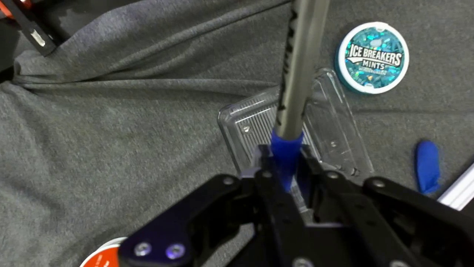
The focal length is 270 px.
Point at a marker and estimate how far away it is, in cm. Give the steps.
Location: (301, 70)
Opposite edges: (280, 89), (310, 95)
Span in the image = √((310 − 280)² + (95 − 89)²) = 31 px
Actual span ≈ 1.5 cm
Depth = focal length × actual span ÷ span in the image = 270 × 1.5 ÷ 31 = 13.1 cm
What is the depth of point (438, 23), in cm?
31.8
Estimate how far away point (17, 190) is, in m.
0.304
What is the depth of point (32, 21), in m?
0.272
